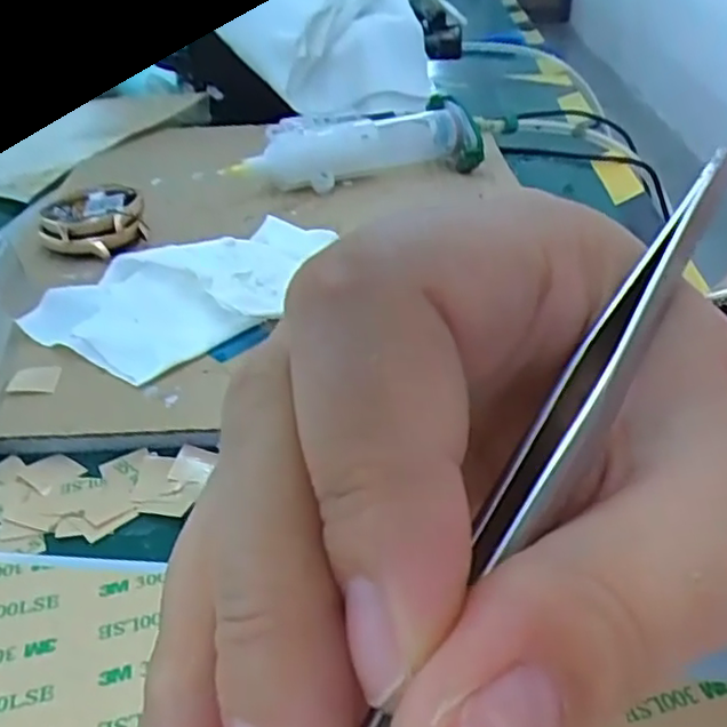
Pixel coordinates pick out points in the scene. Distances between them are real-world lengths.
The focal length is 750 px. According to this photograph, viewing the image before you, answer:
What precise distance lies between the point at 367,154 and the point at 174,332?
184 millimetres

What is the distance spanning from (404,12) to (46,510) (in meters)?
0.442

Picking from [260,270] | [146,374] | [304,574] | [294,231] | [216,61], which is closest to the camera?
[304,574]

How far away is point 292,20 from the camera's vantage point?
50.0cm

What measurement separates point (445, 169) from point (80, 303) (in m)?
0.231

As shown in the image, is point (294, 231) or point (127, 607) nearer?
point (127, 607)

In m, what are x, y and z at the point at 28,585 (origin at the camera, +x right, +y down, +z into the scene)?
(-0.086, 0.057, 0.191)

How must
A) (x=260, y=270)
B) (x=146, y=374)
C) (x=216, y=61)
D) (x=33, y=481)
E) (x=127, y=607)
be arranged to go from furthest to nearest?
(x=216, y=61) > (x=260, y=270) > (x=146, y=374) > (x=33, y=481) > (x=127, y=607)

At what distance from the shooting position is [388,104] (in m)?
0.516

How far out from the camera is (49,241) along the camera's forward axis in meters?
0.330

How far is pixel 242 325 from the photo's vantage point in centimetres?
27.1

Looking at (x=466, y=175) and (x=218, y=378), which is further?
(x=466, y=175)

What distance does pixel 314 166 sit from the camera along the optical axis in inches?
15.31

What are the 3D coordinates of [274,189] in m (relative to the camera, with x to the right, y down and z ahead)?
(-0.047, -0.092, 0.393)

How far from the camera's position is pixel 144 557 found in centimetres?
19.8

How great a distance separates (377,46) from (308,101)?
61mm

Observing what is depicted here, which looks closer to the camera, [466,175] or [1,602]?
[1,602]

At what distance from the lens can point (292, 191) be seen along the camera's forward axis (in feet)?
1.296

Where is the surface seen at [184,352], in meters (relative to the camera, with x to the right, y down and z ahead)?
(-0.062, -0.004, 0.261)

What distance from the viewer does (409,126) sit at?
1.382 feet

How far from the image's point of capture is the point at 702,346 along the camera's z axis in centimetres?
10.6

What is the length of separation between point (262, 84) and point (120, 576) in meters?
0.409
